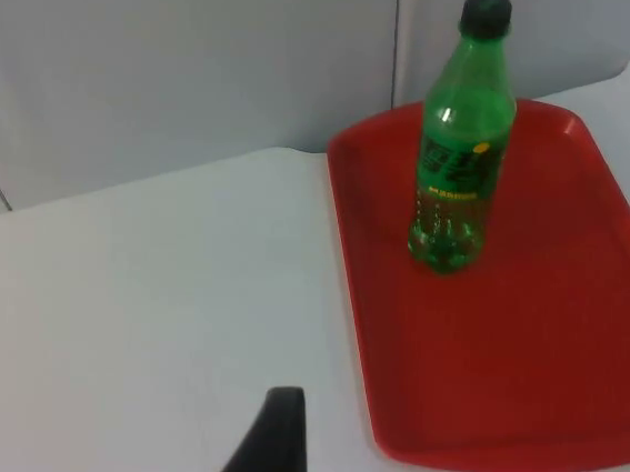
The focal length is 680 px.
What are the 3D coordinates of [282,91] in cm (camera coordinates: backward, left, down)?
(-64.7, 3.1, -13.7)

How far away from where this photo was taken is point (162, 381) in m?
0.529

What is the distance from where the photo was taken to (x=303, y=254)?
604mm

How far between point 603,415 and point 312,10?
0.397 metres

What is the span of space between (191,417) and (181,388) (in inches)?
1.02

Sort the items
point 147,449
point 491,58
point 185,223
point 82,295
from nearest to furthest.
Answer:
point 491,58
point 147,449
point 82,295
point 185,223

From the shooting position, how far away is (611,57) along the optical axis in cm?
75.8

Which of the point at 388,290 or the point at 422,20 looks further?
the point at 422,20

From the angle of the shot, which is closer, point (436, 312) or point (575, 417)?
point (575, 417)

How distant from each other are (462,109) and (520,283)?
0.186m

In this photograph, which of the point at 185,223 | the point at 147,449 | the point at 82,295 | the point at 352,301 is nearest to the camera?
the point at 147,449

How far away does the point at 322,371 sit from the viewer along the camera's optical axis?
0.529 m

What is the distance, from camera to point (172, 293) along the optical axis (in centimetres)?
58.3

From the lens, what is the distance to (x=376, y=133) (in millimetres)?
679

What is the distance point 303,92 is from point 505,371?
1.035ft

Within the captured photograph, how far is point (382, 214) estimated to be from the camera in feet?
2.063

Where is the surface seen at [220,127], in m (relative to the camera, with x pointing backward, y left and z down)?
(-0.655, 0.091, -0.105)

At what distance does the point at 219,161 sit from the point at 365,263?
195 mm

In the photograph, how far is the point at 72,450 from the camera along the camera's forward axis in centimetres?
49.6

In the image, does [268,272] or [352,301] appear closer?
[352,301]

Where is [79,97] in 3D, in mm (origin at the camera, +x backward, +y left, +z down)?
(-585, 201, -119)

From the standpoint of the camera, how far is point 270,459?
89 millimetres

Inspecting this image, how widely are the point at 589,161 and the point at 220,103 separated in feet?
1.159
